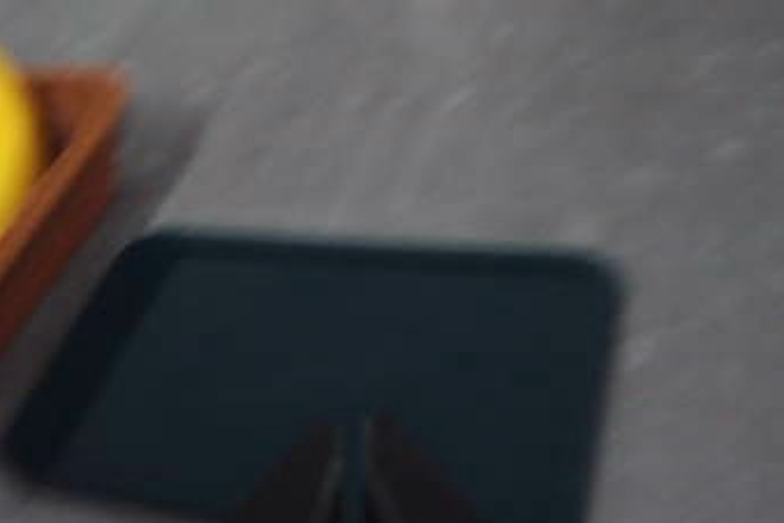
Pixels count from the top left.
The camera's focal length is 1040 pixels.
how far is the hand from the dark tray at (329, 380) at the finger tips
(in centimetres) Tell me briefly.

roughly 35.1 cm

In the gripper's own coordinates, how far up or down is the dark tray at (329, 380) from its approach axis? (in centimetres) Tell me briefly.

Go 17.4 cm down.

